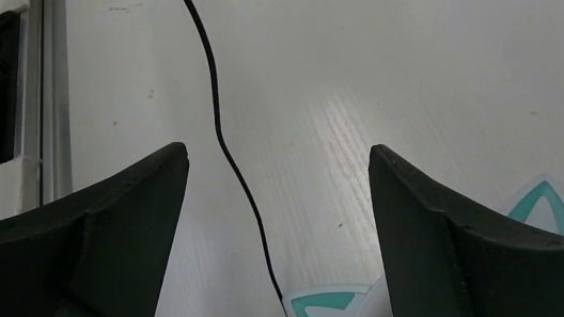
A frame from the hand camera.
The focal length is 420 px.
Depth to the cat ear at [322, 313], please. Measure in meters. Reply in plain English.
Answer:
About 0.231 m.
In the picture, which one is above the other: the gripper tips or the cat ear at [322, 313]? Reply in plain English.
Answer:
The gripper tips appear above the cat ear at [322, 313] in the picture.
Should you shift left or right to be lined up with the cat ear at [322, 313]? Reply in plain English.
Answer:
The answer is right.
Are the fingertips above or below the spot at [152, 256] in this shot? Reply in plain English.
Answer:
In the shot, the fingertips are above the spot at [152, 256].
